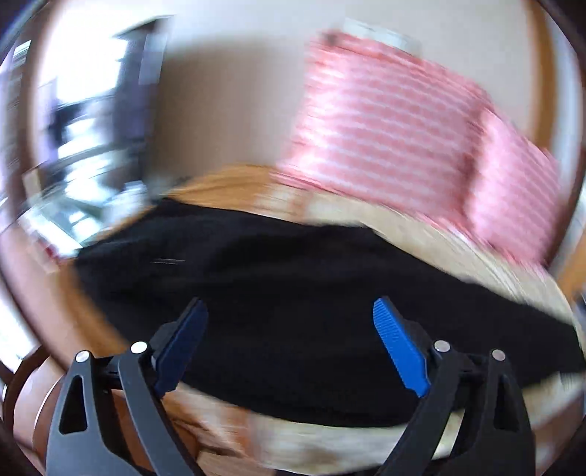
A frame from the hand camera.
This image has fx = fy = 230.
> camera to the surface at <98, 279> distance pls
147 mm, roughly.
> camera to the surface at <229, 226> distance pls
274 mm, roughly.
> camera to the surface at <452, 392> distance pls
43 mm, roughly.
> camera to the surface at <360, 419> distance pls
125 mm, roughly.
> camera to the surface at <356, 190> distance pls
518 mm, roughly.
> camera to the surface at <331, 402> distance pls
133 mm, roughly.
